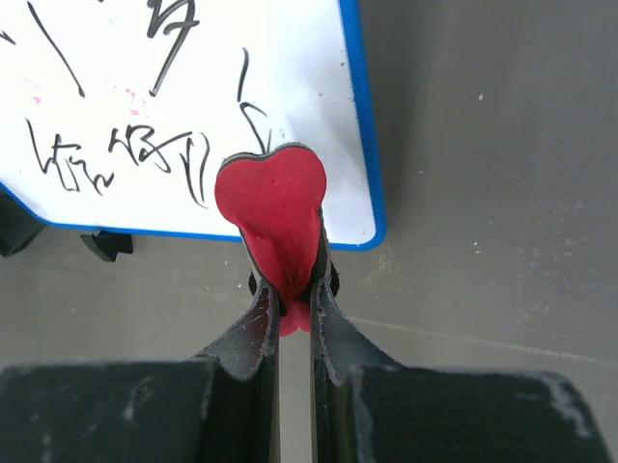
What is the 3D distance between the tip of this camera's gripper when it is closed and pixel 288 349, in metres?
0.15

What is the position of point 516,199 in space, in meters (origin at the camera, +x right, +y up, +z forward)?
(0.118, 0.020, 0.213)

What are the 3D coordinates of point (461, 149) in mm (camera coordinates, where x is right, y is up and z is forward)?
(88, 50, 219)

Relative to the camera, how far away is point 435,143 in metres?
0.22

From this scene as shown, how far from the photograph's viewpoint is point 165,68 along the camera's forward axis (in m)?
0.17

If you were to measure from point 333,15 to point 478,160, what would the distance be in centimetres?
12.7

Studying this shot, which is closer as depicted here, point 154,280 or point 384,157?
point 384,157

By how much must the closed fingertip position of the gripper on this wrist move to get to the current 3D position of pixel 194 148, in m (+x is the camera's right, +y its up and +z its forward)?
(-0.058, 0.067, 0.054)

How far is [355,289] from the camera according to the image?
0.26 meters

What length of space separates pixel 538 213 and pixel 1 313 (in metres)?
0.52

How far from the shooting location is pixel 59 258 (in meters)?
0.36

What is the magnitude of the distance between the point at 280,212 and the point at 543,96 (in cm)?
16.7

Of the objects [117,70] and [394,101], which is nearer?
[117,70]

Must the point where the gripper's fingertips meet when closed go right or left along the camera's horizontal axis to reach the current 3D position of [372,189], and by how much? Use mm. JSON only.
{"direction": "right", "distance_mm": 35}

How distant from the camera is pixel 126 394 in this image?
3.1cm

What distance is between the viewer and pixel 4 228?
1.167 ft

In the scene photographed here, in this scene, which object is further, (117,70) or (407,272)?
(407,272)

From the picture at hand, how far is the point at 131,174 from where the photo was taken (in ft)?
0.78

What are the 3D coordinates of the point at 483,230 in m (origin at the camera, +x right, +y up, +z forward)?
(0.103, 0.003, 0.222)

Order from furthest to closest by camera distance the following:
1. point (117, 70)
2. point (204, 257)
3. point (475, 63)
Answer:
point (204, 257) > point (475, 63) > point (117, 70)

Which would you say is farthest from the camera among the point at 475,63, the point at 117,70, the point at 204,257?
the point at 204,257

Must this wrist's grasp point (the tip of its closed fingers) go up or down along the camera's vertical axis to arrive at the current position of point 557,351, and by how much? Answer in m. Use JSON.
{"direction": "down", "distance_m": 0.048}

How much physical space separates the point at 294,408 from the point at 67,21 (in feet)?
0.91

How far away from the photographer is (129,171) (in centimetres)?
23.5

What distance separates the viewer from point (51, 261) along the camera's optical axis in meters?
0.37

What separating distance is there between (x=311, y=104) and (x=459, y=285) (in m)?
0.14

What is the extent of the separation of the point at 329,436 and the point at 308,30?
133 millimetres
